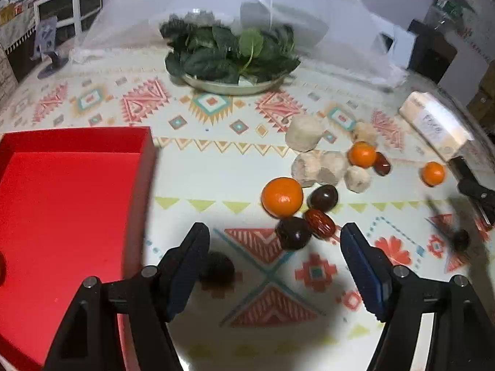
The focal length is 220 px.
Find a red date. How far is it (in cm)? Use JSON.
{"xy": [320, 222], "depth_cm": 18.0}
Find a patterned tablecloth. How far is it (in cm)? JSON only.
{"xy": [219, 152], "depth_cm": 22.1}
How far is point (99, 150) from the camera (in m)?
0.176
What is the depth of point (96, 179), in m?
0.161
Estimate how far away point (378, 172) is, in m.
0.257
